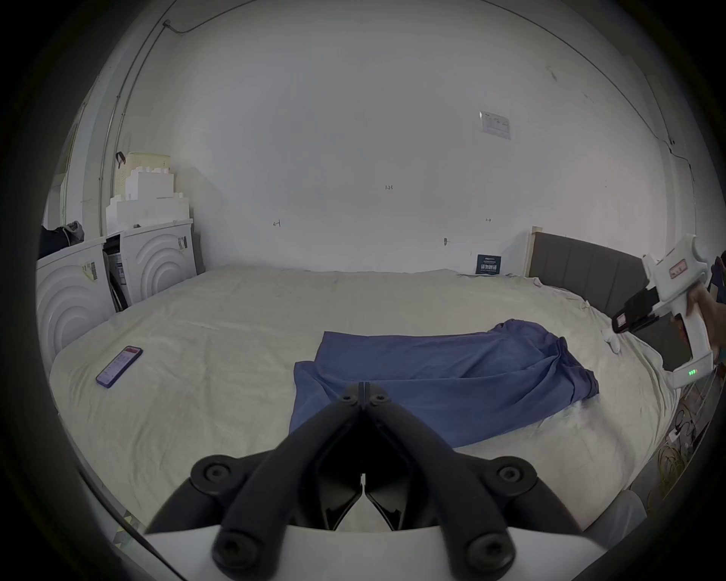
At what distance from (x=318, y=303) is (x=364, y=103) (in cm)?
112.7

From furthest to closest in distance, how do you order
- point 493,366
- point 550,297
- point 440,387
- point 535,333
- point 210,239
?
point 210,239 → point 550,297 → point 535,333 → point 493,366 → point 440,387

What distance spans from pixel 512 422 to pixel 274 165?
56.92 inches

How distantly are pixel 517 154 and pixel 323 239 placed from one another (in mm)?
1344

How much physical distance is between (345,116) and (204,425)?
1.389m

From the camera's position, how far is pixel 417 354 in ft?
1.433

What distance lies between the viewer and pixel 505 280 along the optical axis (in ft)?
3.296

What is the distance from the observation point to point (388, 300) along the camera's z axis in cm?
73.3

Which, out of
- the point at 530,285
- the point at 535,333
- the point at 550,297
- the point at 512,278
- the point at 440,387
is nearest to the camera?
the point at 440,387

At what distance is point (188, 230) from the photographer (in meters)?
1.020

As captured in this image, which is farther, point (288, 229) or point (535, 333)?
point (288, 229)

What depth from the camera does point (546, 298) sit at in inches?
28.27

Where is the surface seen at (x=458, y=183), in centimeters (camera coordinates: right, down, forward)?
(53.4, -61.0, 104.3)

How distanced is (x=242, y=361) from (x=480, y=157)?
1.444 meters

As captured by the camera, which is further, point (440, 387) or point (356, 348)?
point (356, 348)

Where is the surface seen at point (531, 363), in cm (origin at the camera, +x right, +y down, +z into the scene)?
(37.6, 16.2, 36.9)

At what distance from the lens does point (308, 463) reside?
0.050 meters

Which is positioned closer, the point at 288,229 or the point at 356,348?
the point at 356,348

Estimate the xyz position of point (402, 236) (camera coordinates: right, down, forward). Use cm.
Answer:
(21.5, -30.7, 115.7)

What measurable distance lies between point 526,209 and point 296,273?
144.9 centimetres

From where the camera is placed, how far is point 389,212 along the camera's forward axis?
1118mm

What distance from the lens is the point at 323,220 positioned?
1142mm

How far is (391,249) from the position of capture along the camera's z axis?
118.3 cm
